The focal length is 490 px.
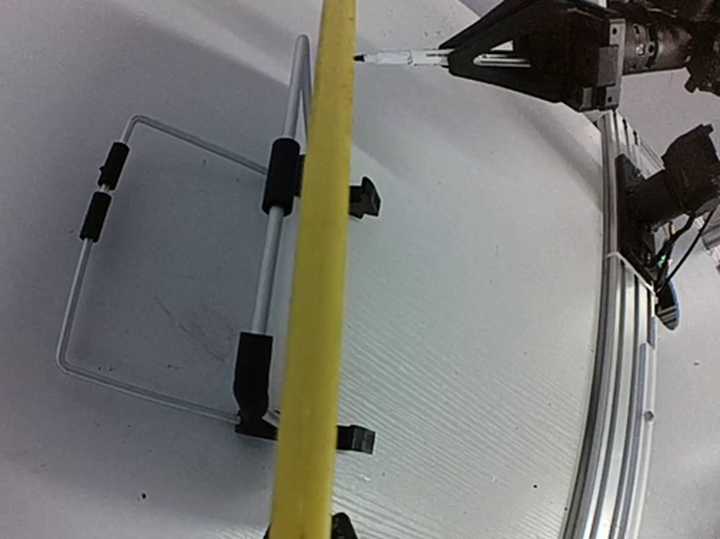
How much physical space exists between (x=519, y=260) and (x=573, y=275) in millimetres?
84

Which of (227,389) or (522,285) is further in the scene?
(522,285)

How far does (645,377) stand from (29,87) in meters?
0.587

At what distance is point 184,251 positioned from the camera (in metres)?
0.261

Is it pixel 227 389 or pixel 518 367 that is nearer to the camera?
pixel 227 389

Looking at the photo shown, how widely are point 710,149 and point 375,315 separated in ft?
1.474

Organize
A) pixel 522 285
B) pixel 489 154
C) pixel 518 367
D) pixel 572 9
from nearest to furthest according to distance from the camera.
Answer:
1. pixel 572 9
2. pixel 518 367
3. pixel 522 285
4. pixel 489 154

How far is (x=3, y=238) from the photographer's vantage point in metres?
0.208

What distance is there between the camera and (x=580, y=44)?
10.28 inches

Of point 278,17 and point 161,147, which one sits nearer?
point 161,147

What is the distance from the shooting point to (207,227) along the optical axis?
0.275 m

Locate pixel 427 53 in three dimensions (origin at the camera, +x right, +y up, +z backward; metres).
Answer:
(0.042, 0.130, -0.273)

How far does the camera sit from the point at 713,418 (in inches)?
20.53

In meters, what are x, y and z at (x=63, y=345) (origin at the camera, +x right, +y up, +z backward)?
(-0.146, -0.037, -0.207)

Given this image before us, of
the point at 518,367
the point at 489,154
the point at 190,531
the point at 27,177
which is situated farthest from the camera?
the point at 489,154

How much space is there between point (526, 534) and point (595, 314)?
0.772 feet

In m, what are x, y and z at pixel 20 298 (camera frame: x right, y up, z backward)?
(-0.171, -0.014, -0.203)

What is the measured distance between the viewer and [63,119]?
0.250 meters

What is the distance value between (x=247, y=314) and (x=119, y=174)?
107 millimetres

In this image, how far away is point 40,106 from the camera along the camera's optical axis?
245mm

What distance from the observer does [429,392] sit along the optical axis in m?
0.310

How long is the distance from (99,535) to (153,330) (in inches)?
4.31

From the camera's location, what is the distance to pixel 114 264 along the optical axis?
23.7 centimetres
